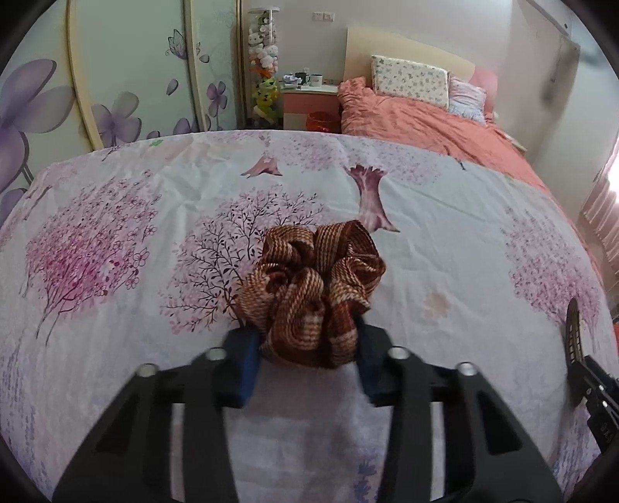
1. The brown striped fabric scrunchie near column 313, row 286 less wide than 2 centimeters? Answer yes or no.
No
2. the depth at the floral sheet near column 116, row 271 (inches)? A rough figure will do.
5 inches
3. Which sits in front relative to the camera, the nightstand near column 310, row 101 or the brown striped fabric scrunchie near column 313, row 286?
The brown striped fabric scrunchie
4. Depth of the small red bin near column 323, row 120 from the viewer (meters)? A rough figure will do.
1.55 meters
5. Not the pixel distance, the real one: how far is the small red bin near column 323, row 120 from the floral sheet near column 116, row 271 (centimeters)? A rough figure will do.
174 centimeters
